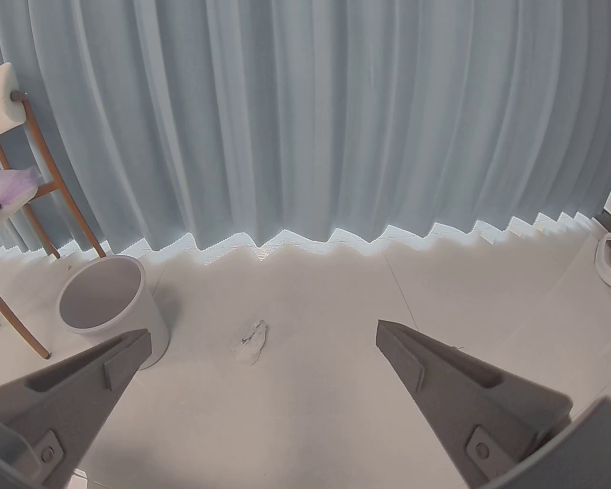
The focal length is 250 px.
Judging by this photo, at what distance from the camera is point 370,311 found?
679 millimetres

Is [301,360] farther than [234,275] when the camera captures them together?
No

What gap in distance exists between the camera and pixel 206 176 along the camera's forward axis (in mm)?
722

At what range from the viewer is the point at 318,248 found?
0.861 meters

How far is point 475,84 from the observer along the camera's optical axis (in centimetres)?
57.6

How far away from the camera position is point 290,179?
749 mm

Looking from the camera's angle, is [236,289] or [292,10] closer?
[292,10]

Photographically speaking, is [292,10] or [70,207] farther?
[70,207]

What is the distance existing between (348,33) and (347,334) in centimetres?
76.3

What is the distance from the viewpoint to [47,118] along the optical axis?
1.398 feet

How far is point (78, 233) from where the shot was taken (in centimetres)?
68.5

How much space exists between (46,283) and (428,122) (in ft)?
4.610

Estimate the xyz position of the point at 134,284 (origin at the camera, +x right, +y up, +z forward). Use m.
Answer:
(-0.447, -0.118, 0.554)

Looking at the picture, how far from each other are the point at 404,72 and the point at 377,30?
0.453ft

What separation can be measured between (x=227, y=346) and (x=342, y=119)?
67.5cm

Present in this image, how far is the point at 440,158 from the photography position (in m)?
0.741

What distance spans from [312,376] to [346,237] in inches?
20.07

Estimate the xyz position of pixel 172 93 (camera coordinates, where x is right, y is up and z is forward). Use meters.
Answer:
(-0.355, 0.410, 0.526)

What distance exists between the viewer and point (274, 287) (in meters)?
0.722

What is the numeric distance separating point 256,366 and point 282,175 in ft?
1.781

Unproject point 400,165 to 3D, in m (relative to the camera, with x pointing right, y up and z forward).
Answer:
(0.314, 0.247, 0.756)
